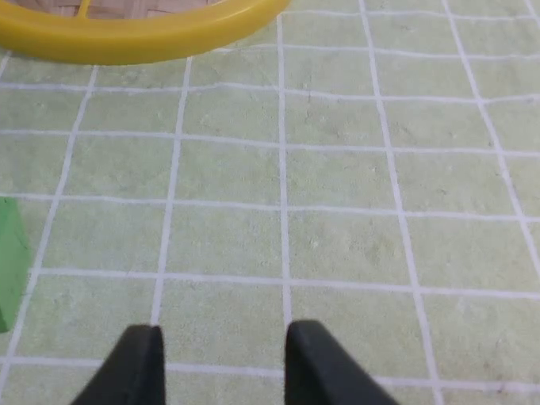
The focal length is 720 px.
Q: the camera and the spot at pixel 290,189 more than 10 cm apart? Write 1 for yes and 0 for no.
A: 1
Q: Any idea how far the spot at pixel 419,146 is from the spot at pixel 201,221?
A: 11.1 cm
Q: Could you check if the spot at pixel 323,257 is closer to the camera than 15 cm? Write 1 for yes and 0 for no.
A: 0
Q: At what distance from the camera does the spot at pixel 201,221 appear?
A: 29.7 cm
